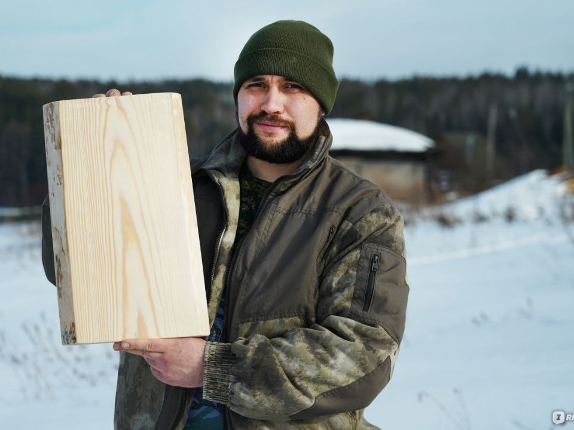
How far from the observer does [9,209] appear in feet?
159

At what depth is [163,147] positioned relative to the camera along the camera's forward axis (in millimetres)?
1700

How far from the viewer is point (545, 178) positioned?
20074 mm

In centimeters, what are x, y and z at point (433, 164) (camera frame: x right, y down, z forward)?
(759, -263, 3074)

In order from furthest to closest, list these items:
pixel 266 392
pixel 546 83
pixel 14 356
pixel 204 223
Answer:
1. pixel 546 83
2. pixel 14 356
3. pixel 204 223
4. pixel 266 392

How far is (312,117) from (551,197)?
16.9 metres

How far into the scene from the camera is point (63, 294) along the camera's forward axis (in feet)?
5.47

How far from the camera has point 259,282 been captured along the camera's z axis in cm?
181

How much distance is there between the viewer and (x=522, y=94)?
77.6 m

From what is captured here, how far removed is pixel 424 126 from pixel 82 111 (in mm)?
73845

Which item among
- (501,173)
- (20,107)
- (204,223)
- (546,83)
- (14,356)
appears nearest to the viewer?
(204,223)

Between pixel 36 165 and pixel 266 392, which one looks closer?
pixel 266 392

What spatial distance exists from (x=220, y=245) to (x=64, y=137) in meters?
0.59

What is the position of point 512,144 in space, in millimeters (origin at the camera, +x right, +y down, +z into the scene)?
(24653, -7685, 65079)

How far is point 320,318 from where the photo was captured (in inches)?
70.9

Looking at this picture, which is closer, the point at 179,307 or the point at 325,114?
the point at 179,307

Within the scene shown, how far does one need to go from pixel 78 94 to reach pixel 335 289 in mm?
69726

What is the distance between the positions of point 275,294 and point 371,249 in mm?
325

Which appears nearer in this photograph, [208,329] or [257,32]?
[208,329]

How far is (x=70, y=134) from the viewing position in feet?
5.49

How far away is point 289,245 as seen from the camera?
6.03 feet

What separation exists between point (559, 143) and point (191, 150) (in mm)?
40731

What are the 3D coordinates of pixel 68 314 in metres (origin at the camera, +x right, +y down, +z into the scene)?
(-0.63, 0.29, 1.65)
